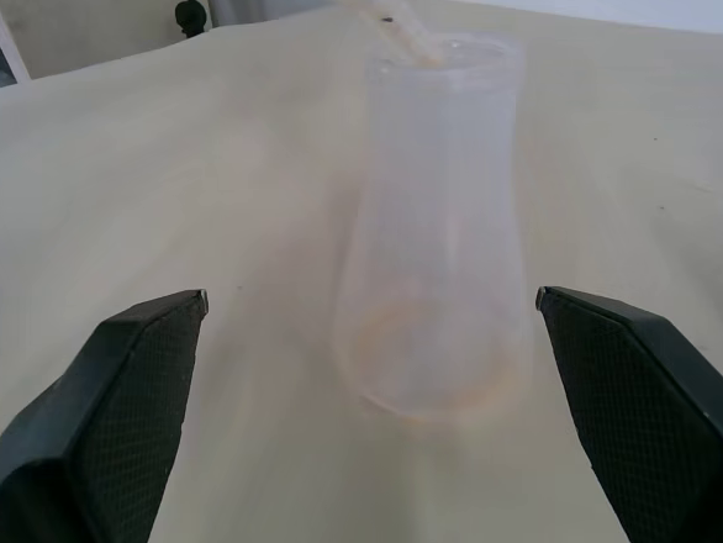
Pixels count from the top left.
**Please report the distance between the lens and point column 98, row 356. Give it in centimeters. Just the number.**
6.8

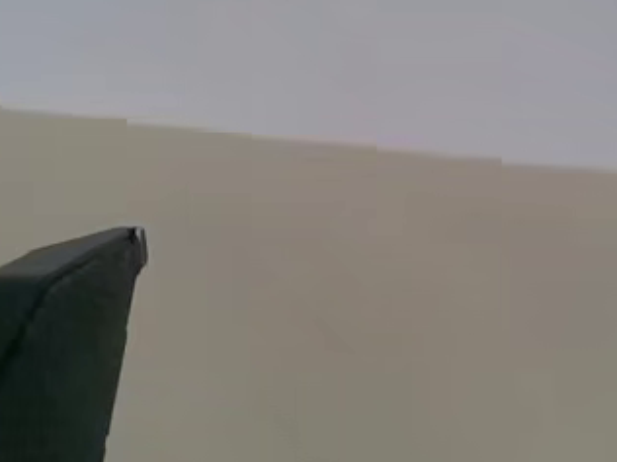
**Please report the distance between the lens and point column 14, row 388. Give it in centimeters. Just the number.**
6.8

